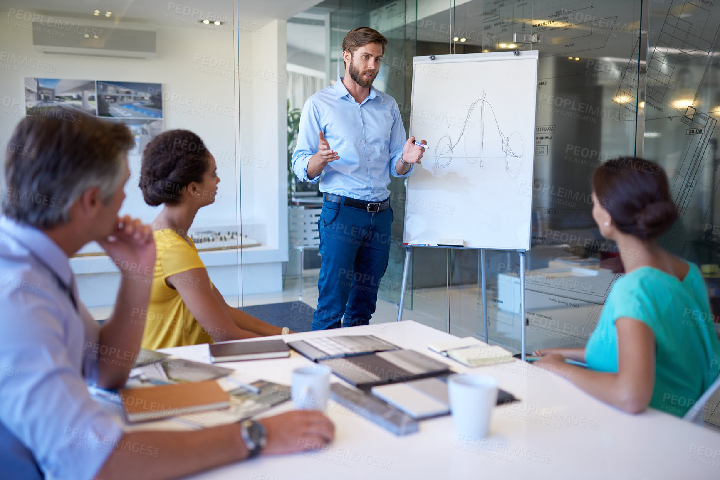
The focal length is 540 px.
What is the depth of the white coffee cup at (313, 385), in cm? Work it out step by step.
Edges: (313, 364), (313, 409)
Real size ≈ 8.5 cm
Size in pixels = 409 - 364 = 45 px
Depth = focal length × real size / size in pixels = 540 × 8.5 / 45 = 102.0 cm
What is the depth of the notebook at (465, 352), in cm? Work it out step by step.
Edges: (428, 345), (514, 359)
Real size ≈ 22.4 cm
Size in pixels = √((514 - 428)² + (359 - 345)²) = 87 px
Depth = focal length × real size / size in pixels = 540 × 22.4 / 87 = 139.0 cm
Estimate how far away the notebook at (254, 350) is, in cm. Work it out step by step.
Edges: (210, 353), (289, 347)
Real size ≈ 20.0 cm
Size in pixels = √((289 - 210)² + (353 - 347)²) = 79 px
Depth = focal length × real size / size in pixels = 540 × 20.0 / 79 = 136.7 cm
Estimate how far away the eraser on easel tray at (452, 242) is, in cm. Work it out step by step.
Edges: (437, 241), (464, 243)
Real size ≈ 16.2 cm
Size in pixels = √((464 - 437)² + (243 - 241)²) = 27 px
Depth = focal length × real size / size in pixels = 540 × 16.2 / 27 = 324.0 cm
